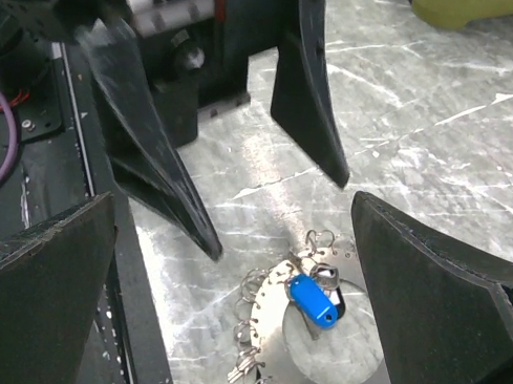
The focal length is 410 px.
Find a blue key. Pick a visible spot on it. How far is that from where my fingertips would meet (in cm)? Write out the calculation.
Where the fingertips would meet: at (232, 201), depth ≈ 14.9 cm
Blue key: at (307, 294), depth ≈ 35.1 cm
Ahead = object depth - fingertip depth = 35.1 - 14.9 = 20.2 cm
Right of the fingertips ≈ 5.7 cm
Down from the fingertips ≈ 10.4 cm
Total distance = √(ahead² + right² + down²) = √(20.2² + 5.7² + 10.4²) = 23.4 cm
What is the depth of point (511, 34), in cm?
49.4
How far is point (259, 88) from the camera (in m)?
0.479
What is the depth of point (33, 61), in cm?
47.7
